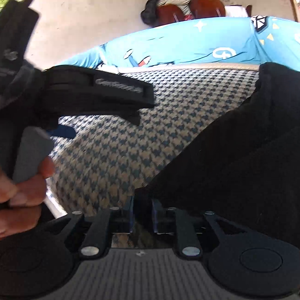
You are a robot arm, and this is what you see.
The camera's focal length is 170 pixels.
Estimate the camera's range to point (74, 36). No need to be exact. 100 centimetres or so.
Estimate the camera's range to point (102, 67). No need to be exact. 74 centimetres or so.
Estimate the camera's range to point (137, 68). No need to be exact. 66 centimetres or so.
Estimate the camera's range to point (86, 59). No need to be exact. 69 centimetres or so.
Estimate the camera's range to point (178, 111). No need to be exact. 32 centimetres or so.
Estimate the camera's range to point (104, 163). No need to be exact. 25 centimetres or so.
